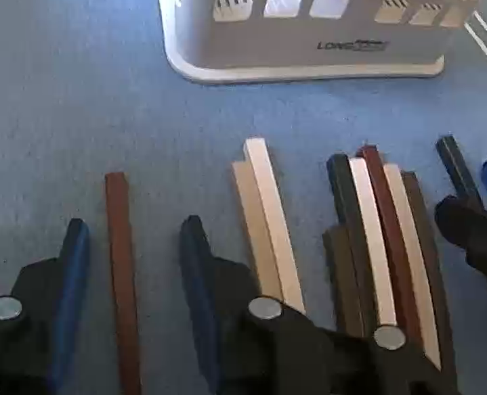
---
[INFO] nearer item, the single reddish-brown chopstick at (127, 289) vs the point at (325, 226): the single reddish-brown chopstick at (127, 289)
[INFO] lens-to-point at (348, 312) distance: 12.5 cm
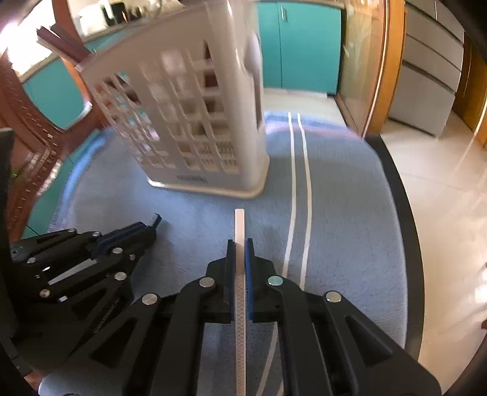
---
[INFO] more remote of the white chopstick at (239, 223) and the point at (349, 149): the point at (349, 149)
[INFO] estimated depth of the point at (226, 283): 8.0 cm
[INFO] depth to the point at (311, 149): 18.8 cm
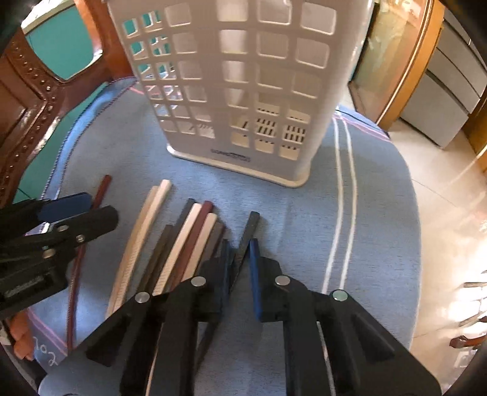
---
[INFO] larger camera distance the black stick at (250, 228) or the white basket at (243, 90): the black stick
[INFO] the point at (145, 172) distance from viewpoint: 15.4 cm
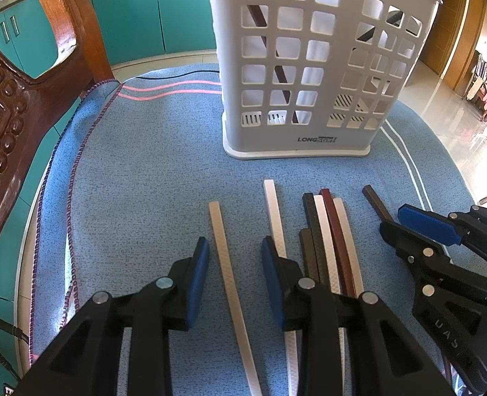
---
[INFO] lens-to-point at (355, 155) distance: 16.2 cm
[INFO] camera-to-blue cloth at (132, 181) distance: 13.8 cm
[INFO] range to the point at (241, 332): 9.8 cm
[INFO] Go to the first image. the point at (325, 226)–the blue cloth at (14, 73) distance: 12.2 cm
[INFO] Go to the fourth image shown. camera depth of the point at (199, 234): 12.6 cm
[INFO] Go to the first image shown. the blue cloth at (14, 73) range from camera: 12.9 cm
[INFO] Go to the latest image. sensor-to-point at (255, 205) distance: 13.8 cm
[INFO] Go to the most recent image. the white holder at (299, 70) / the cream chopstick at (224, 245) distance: 10.8 cm
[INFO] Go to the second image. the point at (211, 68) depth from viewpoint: 8.1 cm
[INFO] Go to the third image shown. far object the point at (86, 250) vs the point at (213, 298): the point at (86, 250)
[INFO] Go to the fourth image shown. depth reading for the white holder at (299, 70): 9.9 cm
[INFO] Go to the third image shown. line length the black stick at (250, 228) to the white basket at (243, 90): 8.8 cm
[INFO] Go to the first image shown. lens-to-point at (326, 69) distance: 15.9 cm
